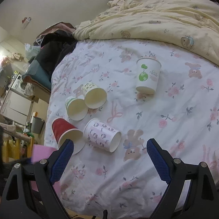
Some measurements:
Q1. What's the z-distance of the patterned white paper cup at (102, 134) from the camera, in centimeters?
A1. 21.8 cm

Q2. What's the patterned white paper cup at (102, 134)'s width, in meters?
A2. 0.057 m

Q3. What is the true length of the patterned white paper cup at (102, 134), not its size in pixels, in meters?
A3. 0.091 m

